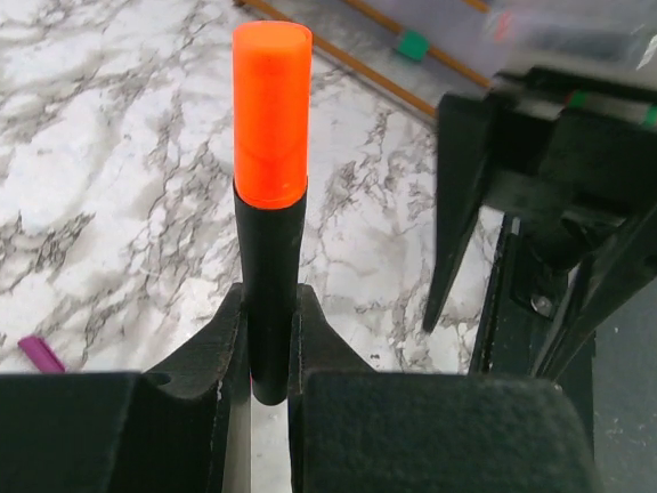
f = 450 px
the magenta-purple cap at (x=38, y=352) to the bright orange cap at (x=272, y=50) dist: 31 cm
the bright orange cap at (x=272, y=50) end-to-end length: 4 cm
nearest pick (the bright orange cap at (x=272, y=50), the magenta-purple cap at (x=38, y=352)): the bright orange cap
